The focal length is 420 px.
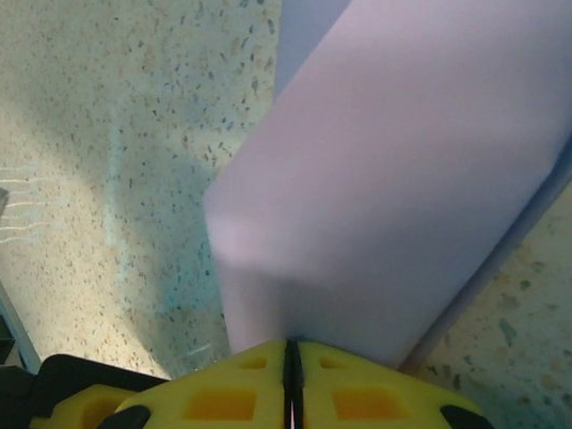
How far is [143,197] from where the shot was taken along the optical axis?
0.162 m

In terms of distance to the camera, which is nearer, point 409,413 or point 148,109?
point 409,413

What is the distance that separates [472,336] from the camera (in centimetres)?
7.3

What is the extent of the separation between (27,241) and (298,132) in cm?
31.4

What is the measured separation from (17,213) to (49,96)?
143 millimetres

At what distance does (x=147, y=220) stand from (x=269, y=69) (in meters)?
0.086

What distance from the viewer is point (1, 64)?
12.68 inches

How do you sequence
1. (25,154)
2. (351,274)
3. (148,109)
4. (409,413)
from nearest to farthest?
(409,413) < (351,274) < (148,109) < (25,154)

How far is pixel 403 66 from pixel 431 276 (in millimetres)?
36

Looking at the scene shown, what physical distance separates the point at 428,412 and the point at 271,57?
0.083 metres

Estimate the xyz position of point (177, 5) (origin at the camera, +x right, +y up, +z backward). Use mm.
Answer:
(-34, 66, -130)

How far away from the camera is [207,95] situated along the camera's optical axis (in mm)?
123

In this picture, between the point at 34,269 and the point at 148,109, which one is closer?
the point at 148,109

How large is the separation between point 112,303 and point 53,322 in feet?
0.391

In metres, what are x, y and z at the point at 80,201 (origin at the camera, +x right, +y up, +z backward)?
(-0.108, 0.007, -0.218)

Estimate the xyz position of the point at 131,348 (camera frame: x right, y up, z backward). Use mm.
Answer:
(-69, -60, -188)

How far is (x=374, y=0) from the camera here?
0.229 feet

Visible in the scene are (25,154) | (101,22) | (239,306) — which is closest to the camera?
(239,306)

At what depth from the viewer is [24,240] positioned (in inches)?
12.98

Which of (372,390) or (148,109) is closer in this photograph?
(372,390)

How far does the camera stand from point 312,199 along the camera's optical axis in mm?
84

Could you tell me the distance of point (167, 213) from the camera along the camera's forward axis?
0.150 metres

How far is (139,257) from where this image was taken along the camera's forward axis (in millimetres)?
172
